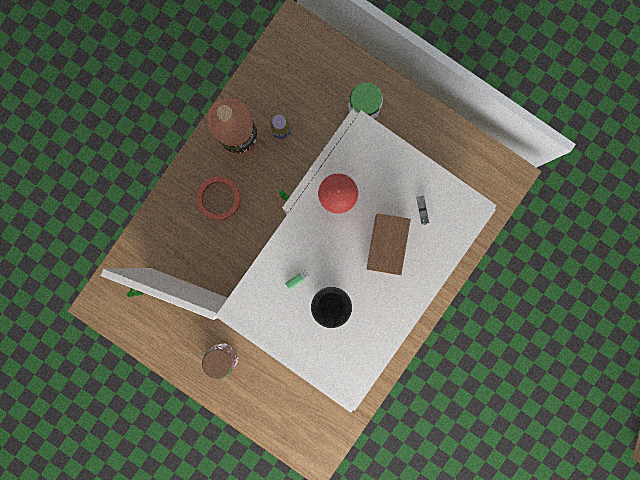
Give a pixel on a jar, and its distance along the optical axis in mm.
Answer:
(219, 361), 1839 mm

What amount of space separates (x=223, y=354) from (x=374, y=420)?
1.149 m

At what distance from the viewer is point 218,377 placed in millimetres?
1838

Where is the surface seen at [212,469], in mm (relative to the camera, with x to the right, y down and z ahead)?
(-361, 771, 2851)

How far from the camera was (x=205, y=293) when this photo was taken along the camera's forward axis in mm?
1834

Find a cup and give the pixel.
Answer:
[331,307]

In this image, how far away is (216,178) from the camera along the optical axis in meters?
1.942

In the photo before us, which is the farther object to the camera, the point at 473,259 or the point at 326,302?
the point at 473,259

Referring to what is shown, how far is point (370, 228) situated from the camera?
4.991 ft

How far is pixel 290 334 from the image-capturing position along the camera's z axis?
151.5 centimetres

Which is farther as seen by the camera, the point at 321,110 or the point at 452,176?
the point at 321,110

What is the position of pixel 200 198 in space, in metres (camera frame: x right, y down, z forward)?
(-0.273, -0.095, 1.940)

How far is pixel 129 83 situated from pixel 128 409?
43.50 inches

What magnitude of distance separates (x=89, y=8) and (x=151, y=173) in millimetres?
605

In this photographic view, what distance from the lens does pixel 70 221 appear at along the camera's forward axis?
2877 mm

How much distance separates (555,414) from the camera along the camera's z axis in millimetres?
2858

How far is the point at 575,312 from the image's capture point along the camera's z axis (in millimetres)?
2869

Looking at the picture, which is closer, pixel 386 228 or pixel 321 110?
pixel 386 228

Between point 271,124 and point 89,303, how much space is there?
590mm
